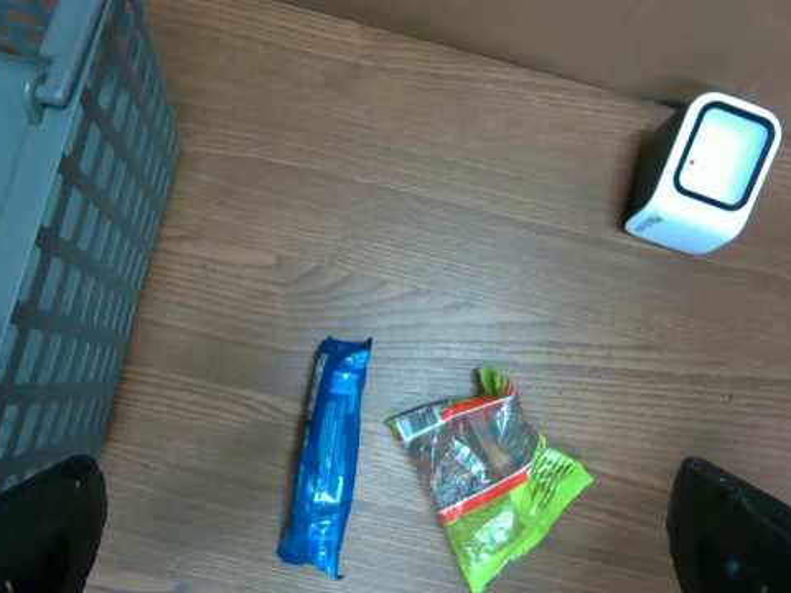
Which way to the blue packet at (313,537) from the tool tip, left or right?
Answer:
left
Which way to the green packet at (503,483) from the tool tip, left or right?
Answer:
right
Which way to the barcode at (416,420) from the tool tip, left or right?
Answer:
right
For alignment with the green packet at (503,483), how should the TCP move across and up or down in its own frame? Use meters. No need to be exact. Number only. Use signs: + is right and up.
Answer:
(0.10, -0.26)
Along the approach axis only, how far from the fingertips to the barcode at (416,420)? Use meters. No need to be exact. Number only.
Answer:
0.29
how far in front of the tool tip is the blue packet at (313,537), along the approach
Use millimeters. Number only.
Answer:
222
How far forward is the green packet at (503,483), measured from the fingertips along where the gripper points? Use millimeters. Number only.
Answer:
256
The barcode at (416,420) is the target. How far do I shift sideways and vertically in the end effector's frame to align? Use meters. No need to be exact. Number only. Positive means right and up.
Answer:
(0.03, -0.22)
